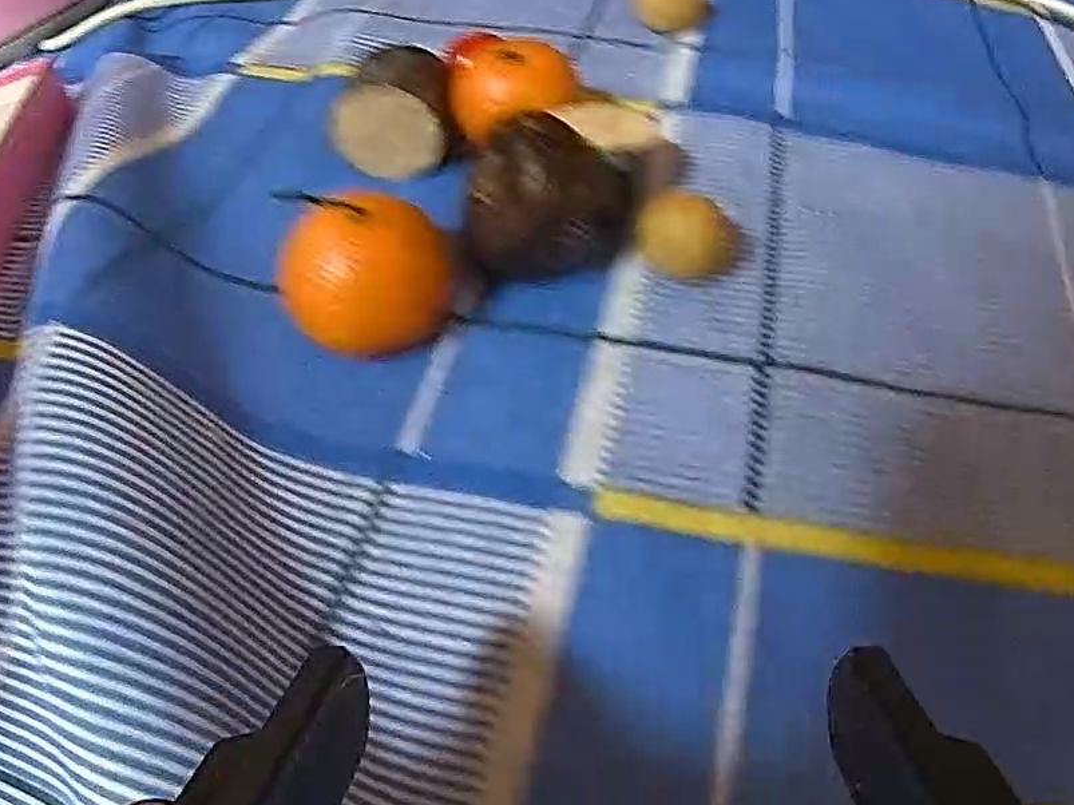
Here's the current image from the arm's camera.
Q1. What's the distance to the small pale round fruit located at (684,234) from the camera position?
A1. 0.198 metres

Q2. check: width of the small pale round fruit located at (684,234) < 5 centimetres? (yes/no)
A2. yes

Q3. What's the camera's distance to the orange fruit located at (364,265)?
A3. 0.174 metres

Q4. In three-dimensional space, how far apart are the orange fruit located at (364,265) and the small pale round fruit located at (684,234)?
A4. 0.078 metres

